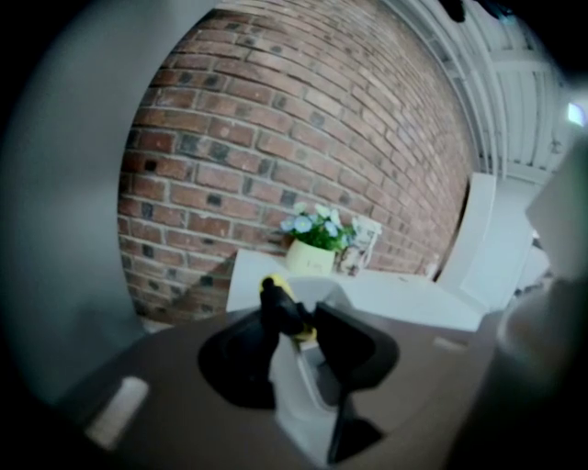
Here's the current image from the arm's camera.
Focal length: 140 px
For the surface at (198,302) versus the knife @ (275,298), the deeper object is the surface at (198,302).
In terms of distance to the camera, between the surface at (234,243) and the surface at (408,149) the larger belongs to the surface at (408,149).
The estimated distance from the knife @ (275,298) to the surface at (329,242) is 10.8 in.
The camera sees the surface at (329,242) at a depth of 12.7 in.
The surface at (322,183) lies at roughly 14.5 in from the camera.
